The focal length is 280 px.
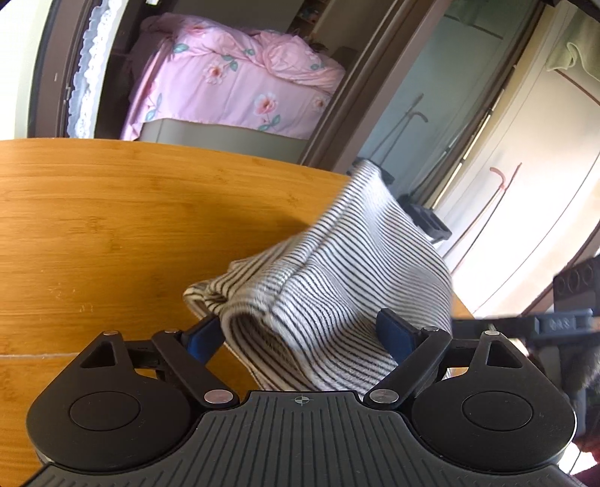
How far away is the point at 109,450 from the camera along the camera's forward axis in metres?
0.035

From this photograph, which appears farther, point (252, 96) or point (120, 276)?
point (252, 96)

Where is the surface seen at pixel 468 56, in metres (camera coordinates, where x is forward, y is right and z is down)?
(1.042, 0.905, -1.035)

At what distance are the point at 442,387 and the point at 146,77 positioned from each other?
3.893ft

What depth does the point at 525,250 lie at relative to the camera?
1.065 metres

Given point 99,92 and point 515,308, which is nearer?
point 99,92

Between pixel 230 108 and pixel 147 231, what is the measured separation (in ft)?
3.592

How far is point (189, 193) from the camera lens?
0.837ft

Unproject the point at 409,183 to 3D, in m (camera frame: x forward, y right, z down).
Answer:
(1.448, 0.603, -0.358)

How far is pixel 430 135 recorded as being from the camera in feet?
4.322

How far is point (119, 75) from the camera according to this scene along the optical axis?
1.608m

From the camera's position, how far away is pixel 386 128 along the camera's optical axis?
4.784 feet

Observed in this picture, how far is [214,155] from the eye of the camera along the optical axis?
0.338 metres

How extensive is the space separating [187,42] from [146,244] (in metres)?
0.983

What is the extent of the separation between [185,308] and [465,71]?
5.406 ft

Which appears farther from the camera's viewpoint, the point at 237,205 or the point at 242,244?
the point at 237,205

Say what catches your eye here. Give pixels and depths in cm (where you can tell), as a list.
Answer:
- cloth (337, 285)
- bedspread (232, 86): 101.6 cm

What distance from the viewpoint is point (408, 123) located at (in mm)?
1373
